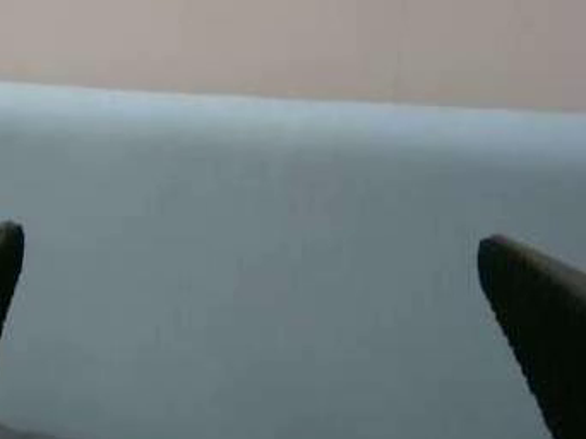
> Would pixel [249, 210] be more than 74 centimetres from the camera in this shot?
No.
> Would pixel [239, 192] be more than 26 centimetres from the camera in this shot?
Yes.
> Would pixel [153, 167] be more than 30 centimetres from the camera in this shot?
Yes.
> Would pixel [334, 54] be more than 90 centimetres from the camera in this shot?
No.
